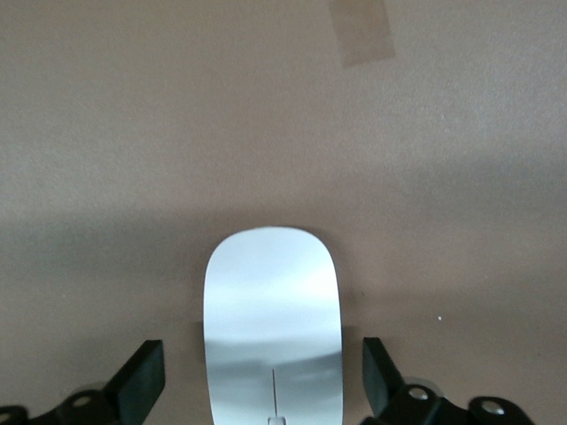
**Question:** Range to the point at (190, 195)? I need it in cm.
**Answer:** 15.6

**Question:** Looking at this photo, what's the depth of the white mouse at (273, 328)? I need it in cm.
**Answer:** 15.1

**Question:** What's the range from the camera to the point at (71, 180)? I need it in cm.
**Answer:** 15.6

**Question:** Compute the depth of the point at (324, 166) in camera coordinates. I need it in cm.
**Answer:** 15.2

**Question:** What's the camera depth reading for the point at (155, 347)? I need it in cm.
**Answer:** 14.2

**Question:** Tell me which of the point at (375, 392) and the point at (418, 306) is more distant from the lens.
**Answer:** point at (418, 306)

